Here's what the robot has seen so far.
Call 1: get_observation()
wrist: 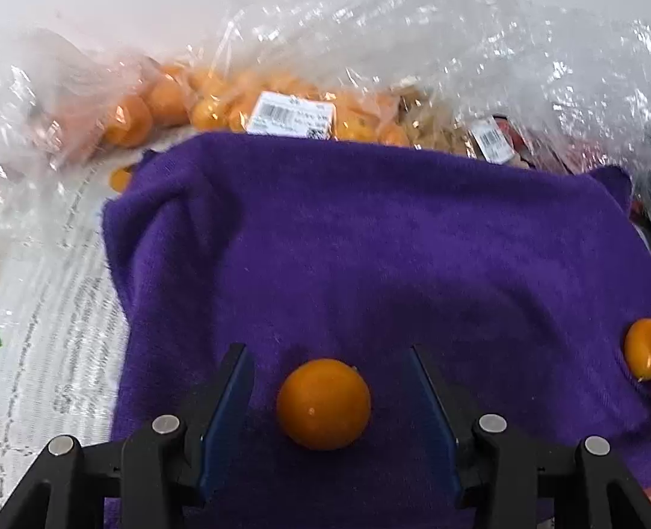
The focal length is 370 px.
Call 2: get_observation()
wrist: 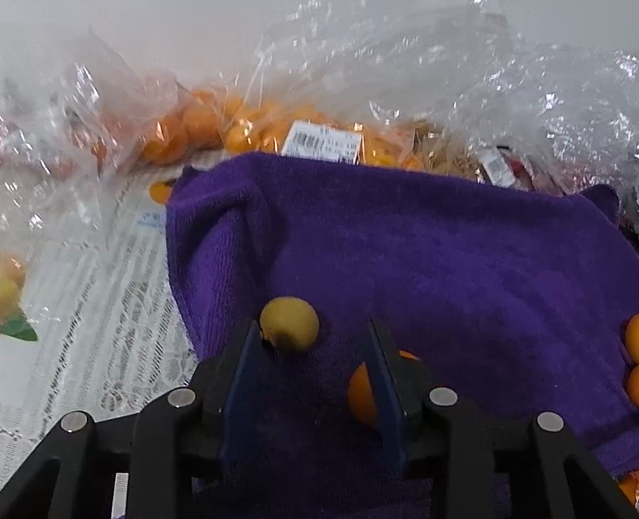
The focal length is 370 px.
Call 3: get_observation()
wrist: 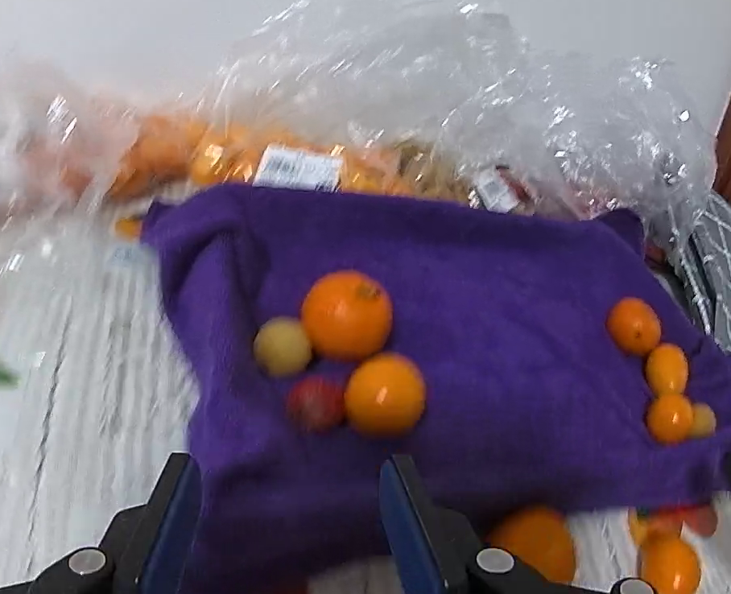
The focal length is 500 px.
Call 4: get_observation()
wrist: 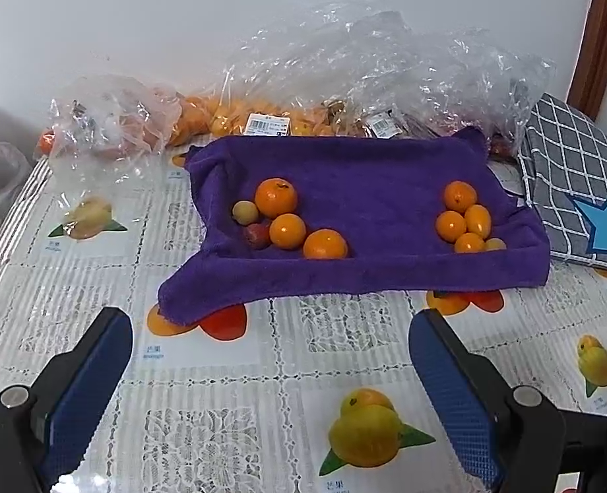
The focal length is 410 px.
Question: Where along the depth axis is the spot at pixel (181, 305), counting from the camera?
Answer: 316 mm.

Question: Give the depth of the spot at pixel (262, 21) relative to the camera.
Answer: 522 mm.

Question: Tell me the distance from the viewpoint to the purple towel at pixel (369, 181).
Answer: 483 mm.

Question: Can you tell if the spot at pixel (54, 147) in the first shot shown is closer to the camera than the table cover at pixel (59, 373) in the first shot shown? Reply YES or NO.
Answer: NO.

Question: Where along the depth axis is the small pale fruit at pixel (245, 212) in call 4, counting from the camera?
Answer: 398 mm.

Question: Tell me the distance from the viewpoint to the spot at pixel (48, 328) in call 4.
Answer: 295 mm.

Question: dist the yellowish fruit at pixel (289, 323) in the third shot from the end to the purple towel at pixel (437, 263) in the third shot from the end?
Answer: 119 mm.

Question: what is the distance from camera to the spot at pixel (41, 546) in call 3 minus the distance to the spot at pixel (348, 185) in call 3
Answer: -209 mm.

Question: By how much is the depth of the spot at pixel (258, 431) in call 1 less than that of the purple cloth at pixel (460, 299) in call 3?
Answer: 176 mm.

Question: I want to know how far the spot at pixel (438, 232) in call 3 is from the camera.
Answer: 337 mm.

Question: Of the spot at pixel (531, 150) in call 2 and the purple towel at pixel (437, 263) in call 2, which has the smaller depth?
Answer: The purple towel at pixel (437, 263) in call 2.

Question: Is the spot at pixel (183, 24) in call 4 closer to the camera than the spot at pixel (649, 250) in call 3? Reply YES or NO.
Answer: NO.

